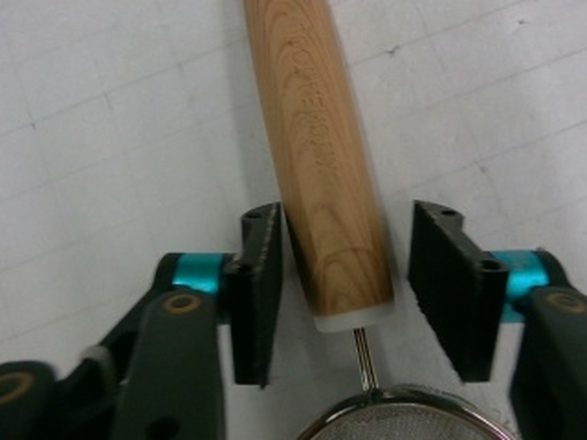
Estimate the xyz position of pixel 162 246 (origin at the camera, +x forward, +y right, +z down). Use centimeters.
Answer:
(11.6, -3.8, 0.8)

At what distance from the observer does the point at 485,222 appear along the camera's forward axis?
0.108 metres

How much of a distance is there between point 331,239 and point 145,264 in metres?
0.058

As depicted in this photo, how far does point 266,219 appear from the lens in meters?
0.088

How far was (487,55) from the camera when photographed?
0.364 ft

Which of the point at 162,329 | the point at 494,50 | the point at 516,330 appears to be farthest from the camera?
the point at 494,50

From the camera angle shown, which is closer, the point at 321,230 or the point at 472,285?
the point at 472,285

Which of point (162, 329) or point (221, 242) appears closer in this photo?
point (162, 329)

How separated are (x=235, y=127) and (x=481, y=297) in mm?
80

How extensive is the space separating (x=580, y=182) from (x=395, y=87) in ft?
0.187

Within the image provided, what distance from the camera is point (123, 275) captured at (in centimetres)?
11.6

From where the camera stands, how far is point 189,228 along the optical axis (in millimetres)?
115

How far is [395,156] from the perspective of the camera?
11.1cm

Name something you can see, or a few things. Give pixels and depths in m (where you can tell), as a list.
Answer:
- fine metal mesh strainer (398, 417)
- handle (321, 138): 0.094 m

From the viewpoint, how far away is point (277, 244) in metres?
0.088

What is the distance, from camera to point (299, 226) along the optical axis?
0.095 m

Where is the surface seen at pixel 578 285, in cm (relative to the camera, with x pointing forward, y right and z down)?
(10.4, 7.7, 1.8)
